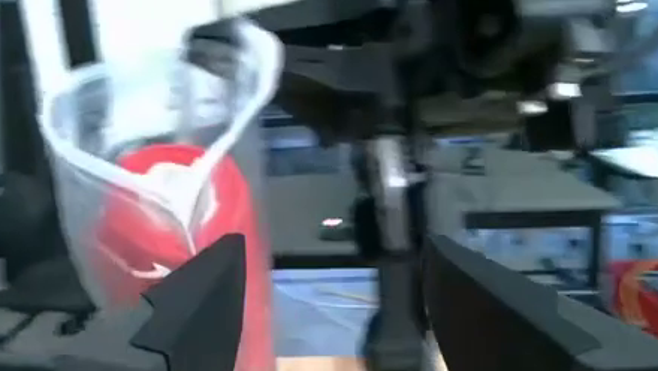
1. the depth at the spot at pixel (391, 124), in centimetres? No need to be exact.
19 cm from the camera.
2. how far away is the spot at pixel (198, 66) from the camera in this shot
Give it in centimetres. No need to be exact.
Estimated at 17 cm.
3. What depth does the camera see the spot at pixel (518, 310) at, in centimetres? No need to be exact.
Roughly 7 cm.
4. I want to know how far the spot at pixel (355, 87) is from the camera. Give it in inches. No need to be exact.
Approximately 7 in.
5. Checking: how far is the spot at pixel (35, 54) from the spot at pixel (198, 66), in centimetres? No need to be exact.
~287 cm
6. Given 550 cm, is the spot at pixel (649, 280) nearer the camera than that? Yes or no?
Yes.
